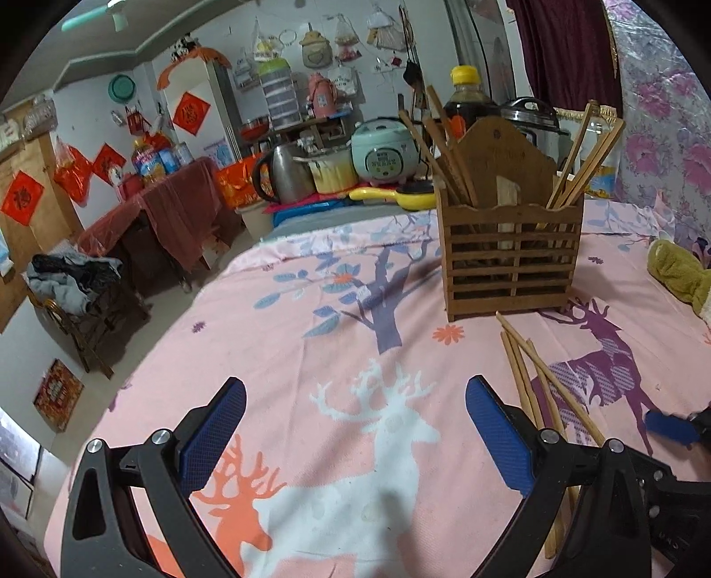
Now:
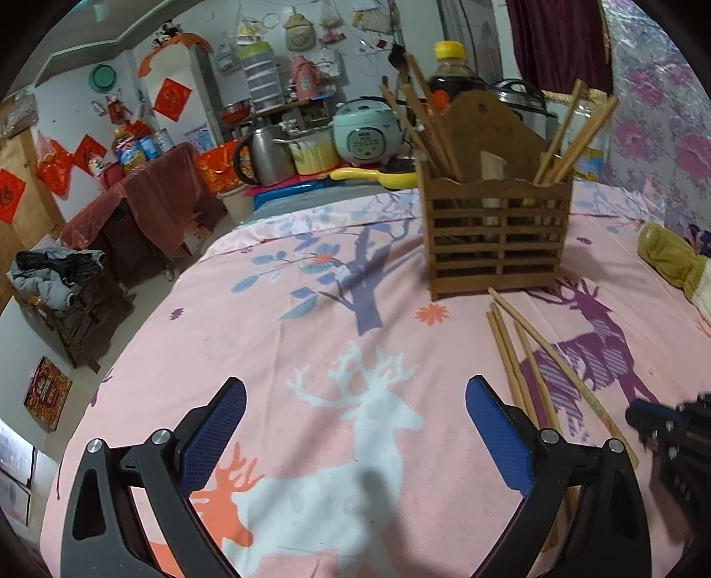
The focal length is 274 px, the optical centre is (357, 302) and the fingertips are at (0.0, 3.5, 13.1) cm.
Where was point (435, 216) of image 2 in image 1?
[453, 241]
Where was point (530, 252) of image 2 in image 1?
[543, 274]
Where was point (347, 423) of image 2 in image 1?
[367, 436]
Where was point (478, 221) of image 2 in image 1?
[493, 245]
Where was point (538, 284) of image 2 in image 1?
[551, 305]
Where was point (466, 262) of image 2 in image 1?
[482, 284]
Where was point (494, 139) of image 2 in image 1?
[509, 165]
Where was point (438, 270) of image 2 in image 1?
[455, 293]
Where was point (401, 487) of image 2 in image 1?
[417, 497]
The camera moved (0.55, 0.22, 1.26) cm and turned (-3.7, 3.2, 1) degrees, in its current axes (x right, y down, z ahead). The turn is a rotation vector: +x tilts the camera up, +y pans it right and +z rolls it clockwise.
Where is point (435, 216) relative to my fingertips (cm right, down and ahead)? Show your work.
Same point in image 1: (453, 241)
Lens distortion: small
With the camera's turn undone = (453, 241) rotated by (3.7, -3.2, -1) degrees = (436, 222)
Parallax in y = 222 − 216 = 6 px, too small to triangulate
Depth by eye ≈ 21.5 cm
Right of the camera ≈ 6.6 cm
Down from the camera ≈ -7.2 cm
Offset = (right, down, depth) − fingertips = (6.6, -7.2, 21.5) − (0.0, 3.5, 13.1) = (6.6, -10.7, 8.4) cm
If I closed now, would that point be between the fingertips? no
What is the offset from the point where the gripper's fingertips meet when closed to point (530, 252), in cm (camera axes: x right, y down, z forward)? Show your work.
Same point in image 1: (543, 274)
Lens distortion: too large to triangulate
Depth by eye ≈ 22.5 cm
Right of the camera ≈ 16.9 cm
Down from the camera ≈ -4.9 cm
Offset = (right, down, depth) − fingertips = (16.9, -4.9, 22.5) − (0.0, 3.5, 13.1) = (16.9, -8.4, 9.4) cm
If I closed now, would that point be between the fingertips? no
